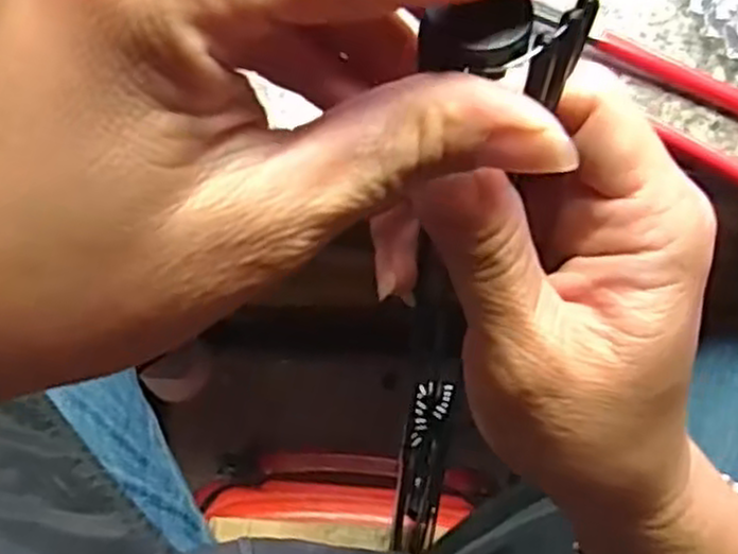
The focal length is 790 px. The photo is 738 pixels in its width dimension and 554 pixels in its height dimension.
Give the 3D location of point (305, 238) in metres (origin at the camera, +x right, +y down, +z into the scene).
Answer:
(-0.010, -0.006, 0.124)

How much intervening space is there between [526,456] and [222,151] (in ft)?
0.35

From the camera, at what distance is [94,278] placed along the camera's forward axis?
0.11 m

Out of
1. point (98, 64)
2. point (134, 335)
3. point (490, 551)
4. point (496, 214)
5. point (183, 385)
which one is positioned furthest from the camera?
point (183, 385)

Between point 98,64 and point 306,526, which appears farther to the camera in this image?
point 306,526

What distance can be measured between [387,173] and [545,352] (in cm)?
6.2

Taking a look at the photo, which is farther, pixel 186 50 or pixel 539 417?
pixel 539 417

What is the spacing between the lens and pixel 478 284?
167mm

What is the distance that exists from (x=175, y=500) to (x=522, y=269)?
0.42 metres

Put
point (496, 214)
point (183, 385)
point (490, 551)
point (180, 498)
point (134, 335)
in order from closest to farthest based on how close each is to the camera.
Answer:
1. point (134, 335)
2. point (496, 214)
3. point (490, 551)
4. point (180, 498)
5. point (183, 385)

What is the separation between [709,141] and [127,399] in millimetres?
389

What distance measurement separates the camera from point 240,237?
0.388 feet

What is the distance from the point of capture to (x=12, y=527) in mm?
461

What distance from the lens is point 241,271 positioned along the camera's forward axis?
0.12 metres

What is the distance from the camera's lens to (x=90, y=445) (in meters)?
0.49

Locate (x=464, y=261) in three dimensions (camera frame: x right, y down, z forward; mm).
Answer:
(20, -4, 166)

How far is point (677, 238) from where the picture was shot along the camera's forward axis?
0.17 m

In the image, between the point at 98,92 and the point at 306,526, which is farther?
the point at 306,526

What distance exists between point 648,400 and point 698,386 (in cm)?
36.2

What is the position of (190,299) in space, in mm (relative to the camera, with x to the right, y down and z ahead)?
(-26, 3, 120)

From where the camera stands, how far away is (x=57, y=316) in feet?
0.37

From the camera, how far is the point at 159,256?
4.48 inches

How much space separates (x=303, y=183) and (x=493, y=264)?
58 millimetres
